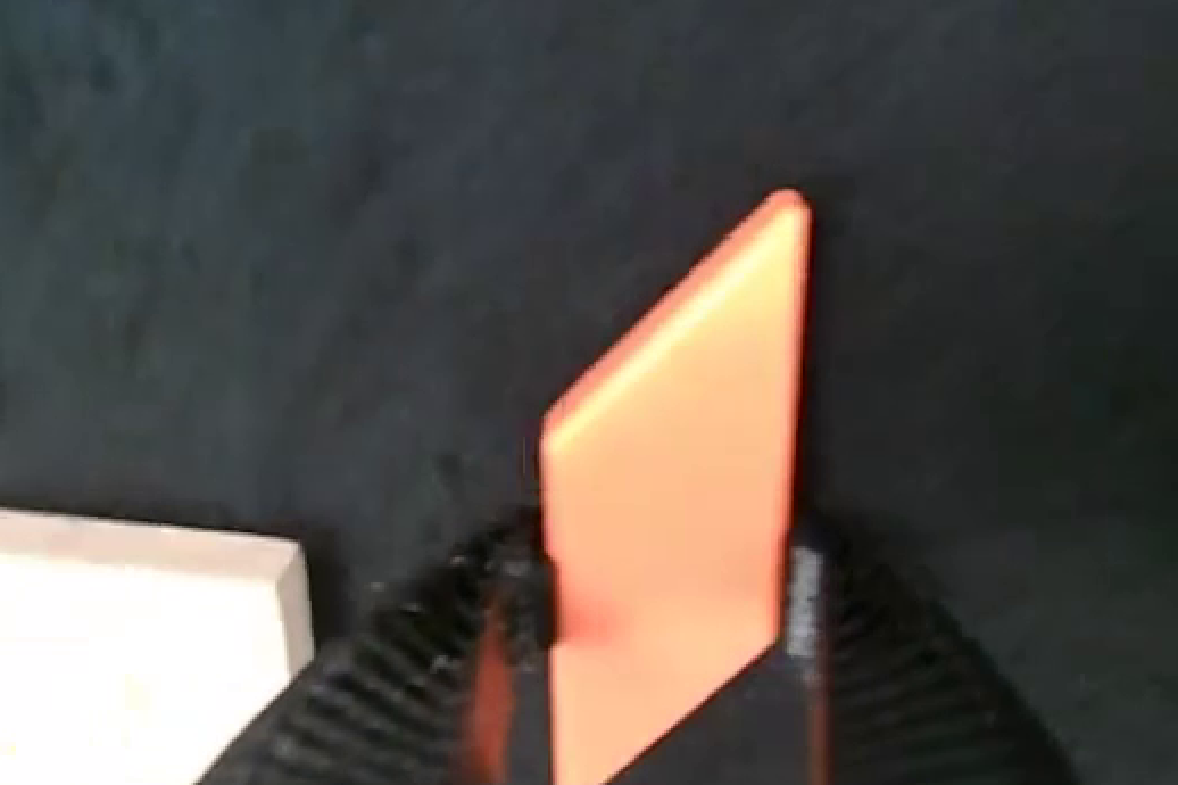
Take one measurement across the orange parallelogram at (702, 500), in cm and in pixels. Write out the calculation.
True size ≈ 2.8 cm
Endpoints: (543, 490), (790, 506)
Size in the image = √((790 - 543)² + (506 - 490)²) = 248 px
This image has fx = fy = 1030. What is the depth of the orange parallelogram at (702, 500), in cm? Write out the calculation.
Distance from the camera = focal length × true size / size in the image = 1030 × 2.8 / 248 = 11.6 cm
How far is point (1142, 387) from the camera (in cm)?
11.4
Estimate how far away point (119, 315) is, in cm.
11.6
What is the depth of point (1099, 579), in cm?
12.6
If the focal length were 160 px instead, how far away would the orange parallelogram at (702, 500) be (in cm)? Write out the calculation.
Distance from the camera = focal length × true size / size in the image = 160 × 2.8 / 248 = 1.8 cm
